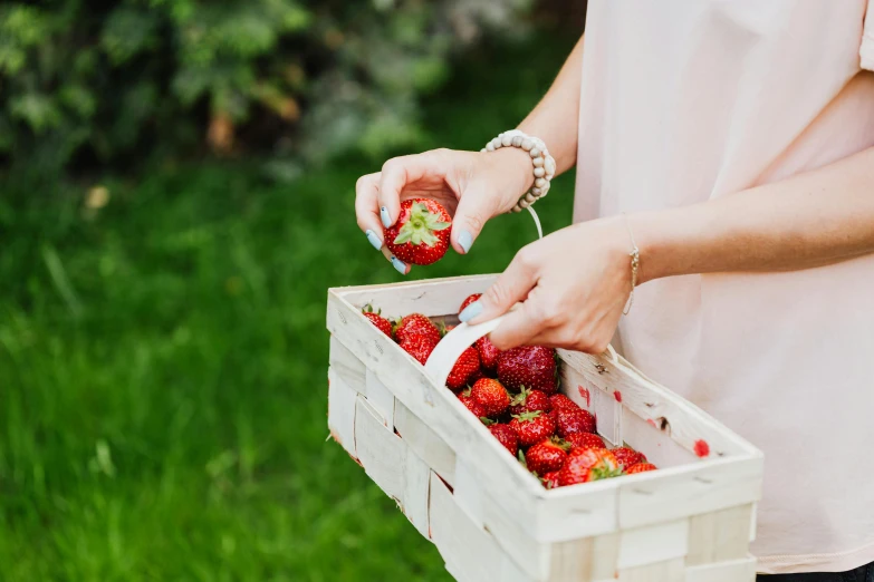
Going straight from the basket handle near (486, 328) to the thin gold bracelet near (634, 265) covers 87 millimeters.
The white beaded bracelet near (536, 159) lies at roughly 964 millimeters from the camera.
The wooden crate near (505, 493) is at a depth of 758 millimeters.
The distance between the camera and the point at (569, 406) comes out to 923 millimeters.
